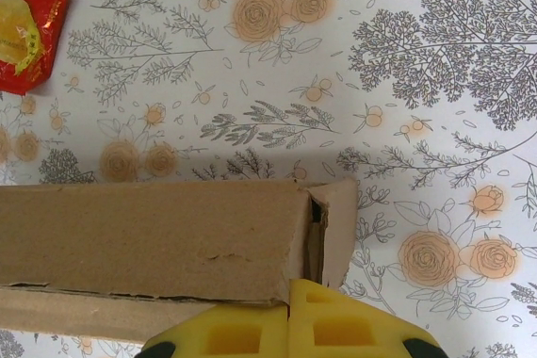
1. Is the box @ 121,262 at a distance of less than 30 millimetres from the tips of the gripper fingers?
Nope.
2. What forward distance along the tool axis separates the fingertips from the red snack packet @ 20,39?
11.0 inches.
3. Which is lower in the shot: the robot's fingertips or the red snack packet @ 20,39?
The robot's fingertips.
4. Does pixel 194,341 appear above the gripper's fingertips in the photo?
Nope.
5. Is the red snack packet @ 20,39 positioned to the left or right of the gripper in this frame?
Left.
